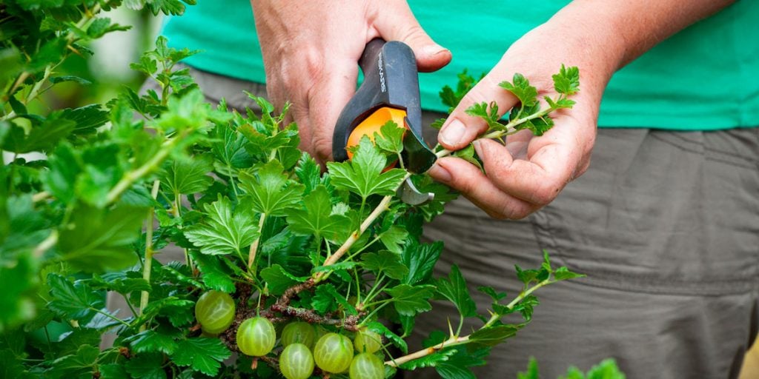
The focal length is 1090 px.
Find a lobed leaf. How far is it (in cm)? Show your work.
Location: (366, 172)
Endpoints: (327, 166), (403, 178)
Apparent size = sqrt((403 - 327)**2 + (178 - 166)**2) = 77 px
Actual size ~ 4.1 cm
Depth = focal length * actual size / apparent size = 1090 * 4.1 / 77 = 58.0 cm
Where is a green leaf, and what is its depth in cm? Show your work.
Location: (101, 238)
Endpoints: (60, 252), (146, 214)
Apparent size = sqrt((146 - 60)**2 + (252 - 214)**2) = 94 px
Actual size ~ 3.8 cm
Depth = focal length * actual size / apparent size = 1090 * 3.8 / 94 = 44.1 cm
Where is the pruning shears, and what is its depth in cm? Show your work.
Location: (387, 106)
Endpoints: (375, 39), (405, 201)
Apparent size = sqrt((405 - 375)**2 + (201 - 39)**2) = 165 px
Actual size ~ 10.5 cm
Depth = focal length * actual size / apparent size = 1090 * 10.5 / 165 = 69.4 cm
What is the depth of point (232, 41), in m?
0.946
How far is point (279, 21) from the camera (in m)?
0.826
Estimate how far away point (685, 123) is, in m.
0.920
